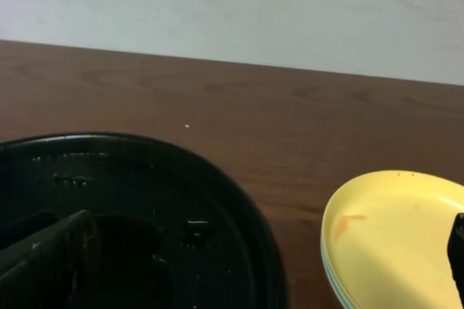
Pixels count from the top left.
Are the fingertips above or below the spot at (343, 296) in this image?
above
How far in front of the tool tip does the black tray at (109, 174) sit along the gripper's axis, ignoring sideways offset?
~22.5 centimeters
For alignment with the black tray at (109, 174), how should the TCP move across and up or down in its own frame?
16.2 centimeters left / 13.1 centimeters down
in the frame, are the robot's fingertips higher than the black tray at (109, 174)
no
